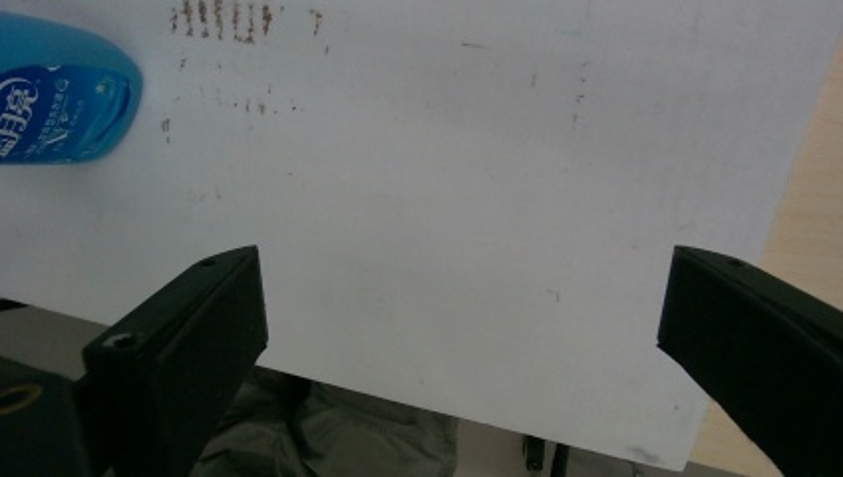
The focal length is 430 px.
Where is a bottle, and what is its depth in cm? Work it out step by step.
Location: (62, 102)
Endpoints: (70, 26), (70, 161)
Apparent size = 161 - 26 = 135 px
Actual size: about 8.0 cm
Distance = focal length * actual size / apparent size = 430 * 8.0 / 135 = 25.5 cm
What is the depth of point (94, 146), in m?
0.282
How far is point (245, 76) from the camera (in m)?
0.276
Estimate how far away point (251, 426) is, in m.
0.479
